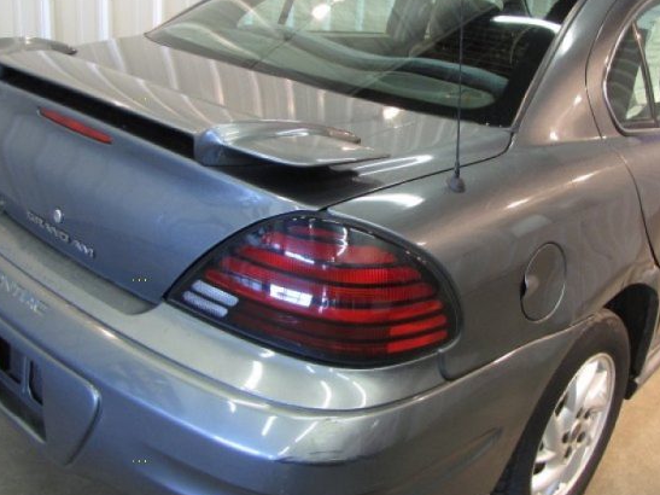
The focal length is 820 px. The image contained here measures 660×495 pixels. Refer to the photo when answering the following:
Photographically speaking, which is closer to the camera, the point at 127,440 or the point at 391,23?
the point at 127,440

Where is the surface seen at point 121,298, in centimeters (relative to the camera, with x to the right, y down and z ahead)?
(-39, 9, 154)

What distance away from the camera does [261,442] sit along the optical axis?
1316 millimetres

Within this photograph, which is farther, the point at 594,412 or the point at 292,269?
the point at 594,412

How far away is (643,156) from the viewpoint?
198cm

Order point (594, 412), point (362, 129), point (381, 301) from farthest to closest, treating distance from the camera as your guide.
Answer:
point (594, 412) → point (362, 129) → point (381, 301)

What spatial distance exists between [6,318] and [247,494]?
61cm

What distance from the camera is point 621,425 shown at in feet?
8.34

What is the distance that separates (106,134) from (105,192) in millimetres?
119

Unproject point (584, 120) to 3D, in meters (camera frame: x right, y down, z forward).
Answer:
(0.59, -0.30, 1.87)

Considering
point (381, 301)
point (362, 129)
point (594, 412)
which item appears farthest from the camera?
point (594, 412)

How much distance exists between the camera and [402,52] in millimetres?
2076

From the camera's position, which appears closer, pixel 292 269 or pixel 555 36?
pixel 292 269

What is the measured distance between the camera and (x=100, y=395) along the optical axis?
145cm

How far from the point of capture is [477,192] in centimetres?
152

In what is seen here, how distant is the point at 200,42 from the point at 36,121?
621mm

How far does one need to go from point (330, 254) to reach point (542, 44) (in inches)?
35.5

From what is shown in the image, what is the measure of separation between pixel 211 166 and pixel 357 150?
26 centimetres

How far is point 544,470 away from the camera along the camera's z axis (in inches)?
76.2

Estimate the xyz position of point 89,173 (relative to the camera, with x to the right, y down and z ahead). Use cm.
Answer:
(-46, -14, 158)

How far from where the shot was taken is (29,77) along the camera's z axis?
185 centimetres

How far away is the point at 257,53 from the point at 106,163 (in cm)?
70

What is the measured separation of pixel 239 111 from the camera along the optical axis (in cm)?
165
